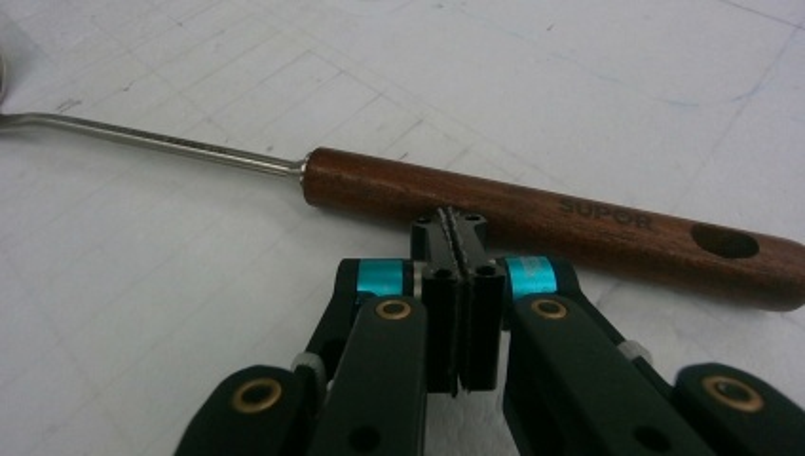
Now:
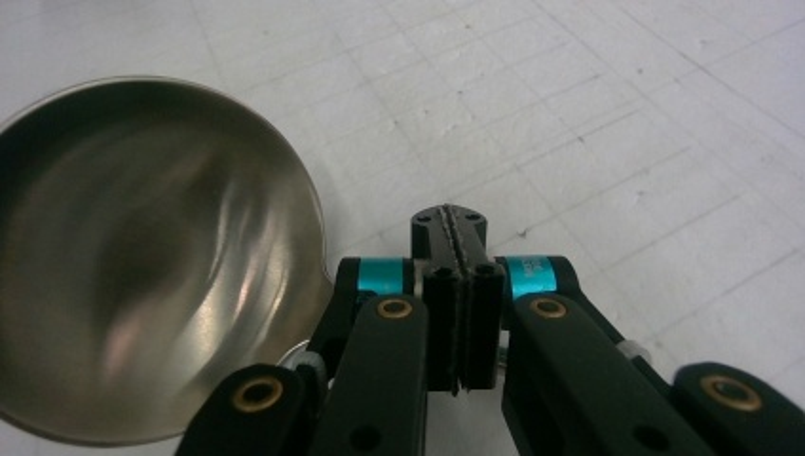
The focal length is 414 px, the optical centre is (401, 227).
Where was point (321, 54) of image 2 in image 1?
out of view
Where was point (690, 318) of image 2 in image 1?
[230, 101]
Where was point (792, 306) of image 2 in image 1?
[295, 79]
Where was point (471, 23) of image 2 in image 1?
out of view
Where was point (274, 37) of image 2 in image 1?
out of view
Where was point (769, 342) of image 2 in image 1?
[277, 100]
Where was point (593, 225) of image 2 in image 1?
[175, 69]
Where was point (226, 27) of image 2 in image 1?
out of view
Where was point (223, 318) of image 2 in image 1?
out of view
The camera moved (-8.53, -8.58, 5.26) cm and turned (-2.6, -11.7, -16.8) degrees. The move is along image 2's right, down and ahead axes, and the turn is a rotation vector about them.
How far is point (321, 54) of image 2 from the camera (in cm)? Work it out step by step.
In image 1: out of view, so can't triangulate
Depth by eye ≈ 15.8 cm
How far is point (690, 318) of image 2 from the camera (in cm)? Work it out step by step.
In image 1: (230, 101)
Lens distortion: small
Without the rotation = (230, 101) rotated by (2.6, 11.7, 16.8) degrees = (363, 57)
Disparity in x = 363 − 690 = -327 px
Pixels from centre = 363 − 401 = -38 px
Depth = (focal length × move right − pixels from centre × move ahead) / disparity = (414 × (-8.53) − (-38) × 5.26) / (-327) = (-3531.42 − (-199.88)) / (-327) = -3331.54 / (-327) = 10.2 cm
